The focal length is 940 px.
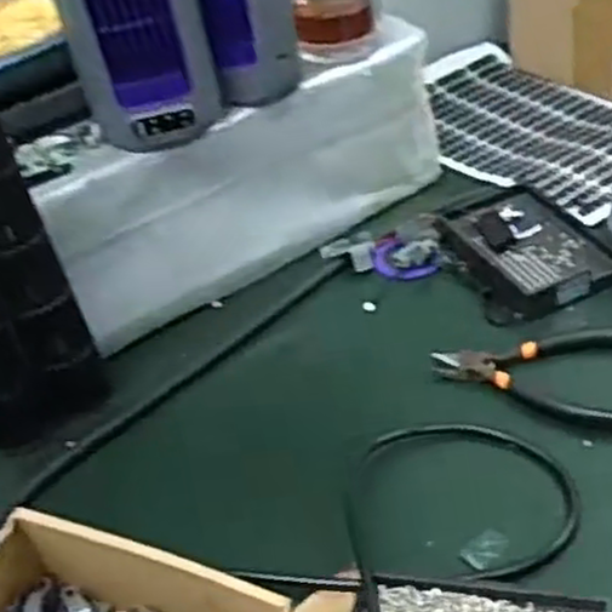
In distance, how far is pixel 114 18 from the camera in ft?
2.060

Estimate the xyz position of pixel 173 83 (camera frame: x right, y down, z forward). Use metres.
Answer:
(-0.080, -0.138, 0.651)

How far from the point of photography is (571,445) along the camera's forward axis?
0.559m

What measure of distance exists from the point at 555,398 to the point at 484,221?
0.181m

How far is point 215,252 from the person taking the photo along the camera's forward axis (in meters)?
0.715

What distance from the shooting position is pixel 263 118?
709 mm

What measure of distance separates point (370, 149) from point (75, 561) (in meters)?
0.409

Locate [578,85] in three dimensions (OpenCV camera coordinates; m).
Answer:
(0.256, -0.203, 0.892)

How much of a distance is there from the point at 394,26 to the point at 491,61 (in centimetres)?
22.6

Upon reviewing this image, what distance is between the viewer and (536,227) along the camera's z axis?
0.706 m

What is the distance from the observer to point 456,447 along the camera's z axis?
22.40 inches

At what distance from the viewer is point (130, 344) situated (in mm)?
679

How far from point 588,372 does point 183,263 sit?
0.963ft

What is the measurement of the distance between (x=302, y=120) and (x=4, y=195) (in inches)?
9.29

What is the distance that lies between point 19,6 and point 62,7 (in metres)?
0.125

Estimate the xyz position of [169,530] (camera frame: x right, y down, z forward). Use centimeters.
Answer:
(-8.8, 14.7, 61.6)

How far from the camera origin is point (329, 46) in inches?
29.47

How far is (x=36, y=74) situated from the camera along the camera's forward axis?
0.654 m
